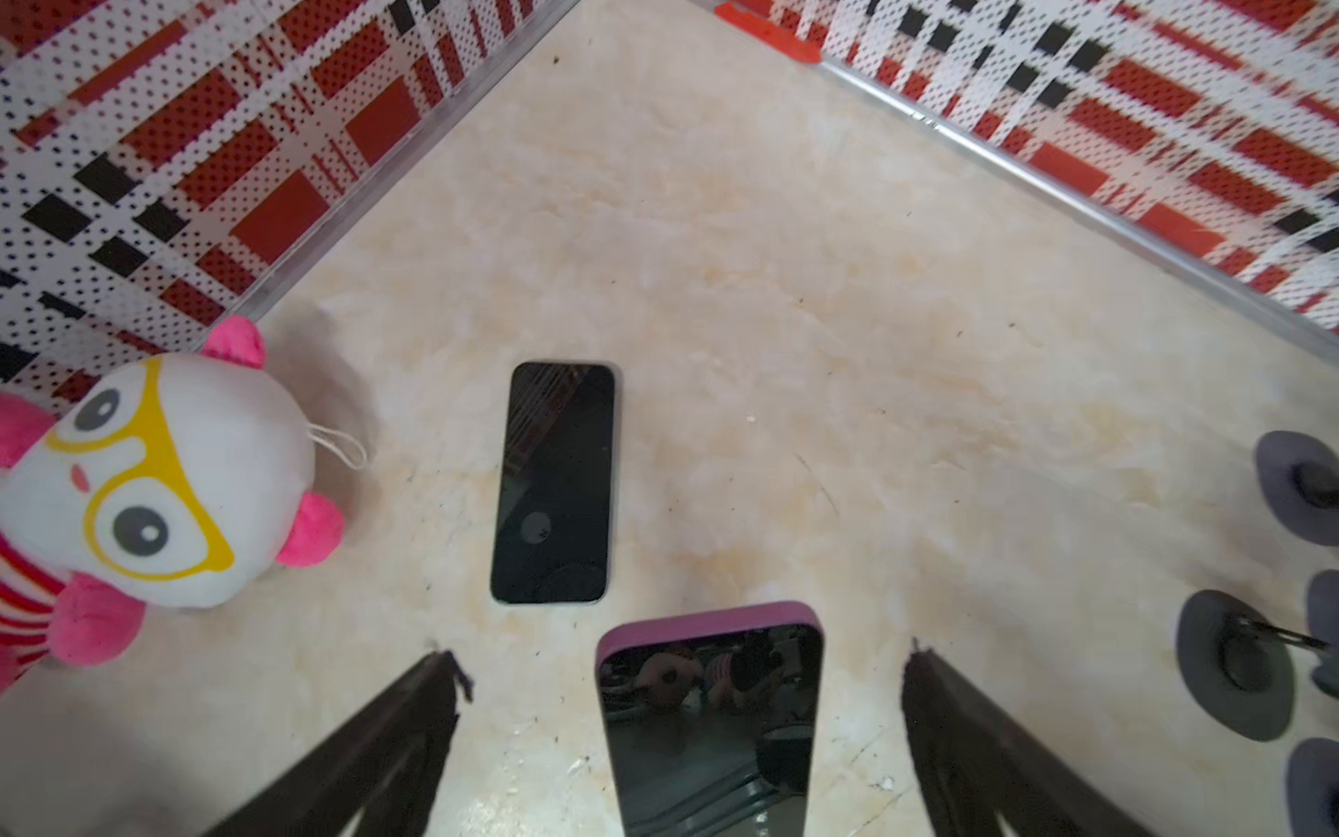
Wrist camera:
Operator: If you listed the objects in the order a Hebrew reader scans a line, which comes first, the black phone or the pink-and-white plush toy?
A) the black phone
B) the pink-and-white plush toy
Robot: A
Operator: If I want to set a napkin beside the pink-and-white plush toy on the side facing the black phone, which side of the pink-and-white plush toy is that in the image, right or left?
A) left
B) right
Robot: B
